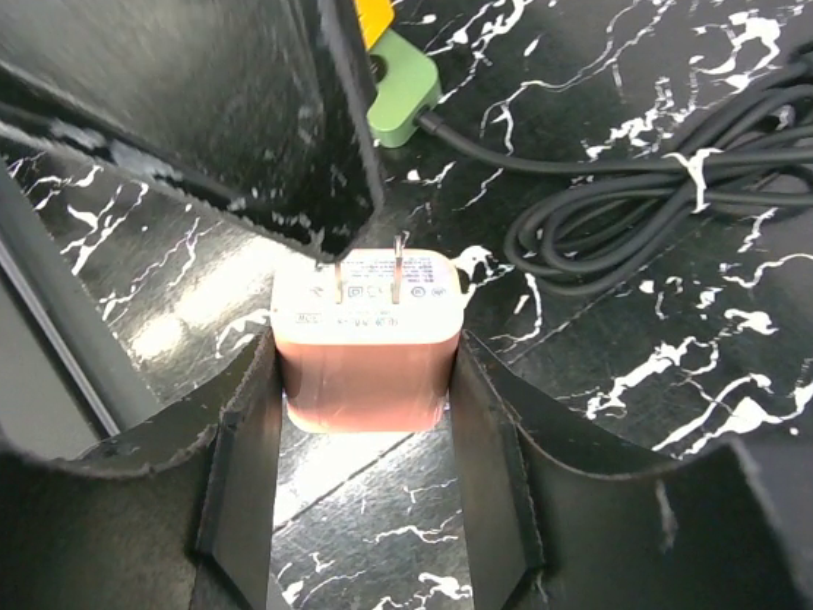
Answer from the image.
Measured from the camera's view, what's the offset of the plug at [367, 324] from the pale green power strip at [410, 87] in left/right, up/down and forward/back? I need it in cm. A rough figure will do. Left 2 cm, down 10 cm and back 17 cm
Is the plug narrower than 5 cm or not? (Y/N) Y
